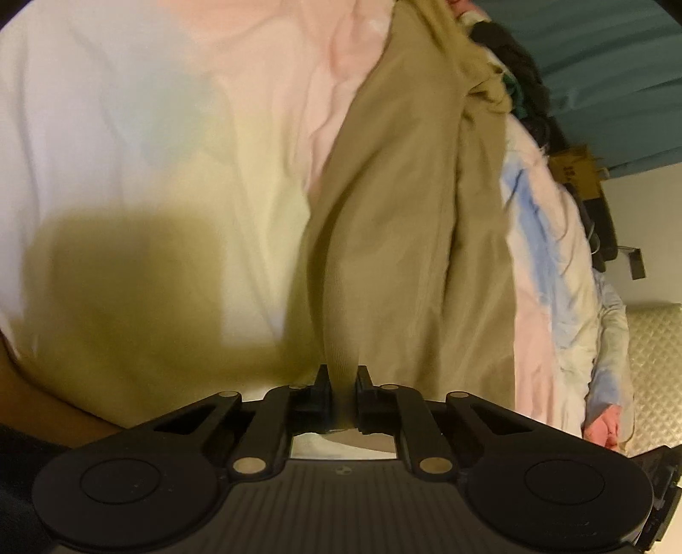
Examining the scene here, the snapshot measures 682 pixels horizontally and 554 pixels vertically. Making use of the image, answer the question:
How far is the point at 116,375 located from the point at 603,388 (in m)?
1.077

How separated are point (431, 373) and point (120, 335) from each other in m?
0.179

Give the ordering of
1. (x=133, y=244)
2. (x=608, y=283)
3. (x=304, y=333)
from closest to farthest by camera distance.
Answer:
(x=133, y=244) < (x=304, y=333) < (x=608, y=283)

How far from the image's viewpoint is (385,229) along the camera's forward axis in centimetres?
18.8

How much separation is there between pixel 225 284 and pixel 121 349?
58 mm

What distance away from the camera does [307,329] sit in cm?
16.6

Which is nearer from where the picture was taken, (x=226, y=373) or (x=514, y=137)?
(x=226, y=373)

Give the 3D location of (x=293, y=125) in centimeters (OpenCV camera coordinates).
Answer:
(-3.2, -10.7, 17.3)

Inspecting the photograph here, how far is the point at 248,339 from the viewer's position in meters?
0.148

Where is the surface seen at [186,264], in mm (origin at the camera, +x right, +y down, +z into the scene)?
(-72, -16, 130)

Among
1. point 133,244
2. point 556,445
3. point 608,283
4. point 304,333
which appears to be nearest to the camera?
point 556,445

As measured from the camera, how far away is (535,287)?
0.415 m

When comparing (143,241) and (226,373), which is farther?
(226,373)

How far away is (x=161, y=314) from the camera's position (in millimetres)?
123

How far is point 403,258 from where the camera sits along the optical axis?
0.634 ft

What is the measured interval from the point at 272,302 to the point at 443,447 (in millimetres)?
112

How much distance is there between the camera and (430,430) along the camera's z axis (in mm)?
75

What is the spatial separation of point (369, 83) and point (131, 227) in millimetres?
205

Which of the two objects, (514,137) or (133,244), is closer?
(133,244)

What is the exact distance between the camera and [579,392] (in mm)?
626

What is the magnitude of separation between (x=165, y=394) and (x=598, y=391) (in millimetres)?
1042

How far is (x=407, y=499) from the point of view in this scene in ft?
0.168

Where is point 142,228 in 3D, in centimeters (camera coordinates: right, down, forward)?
(-9.0, -3.1, 11.7)
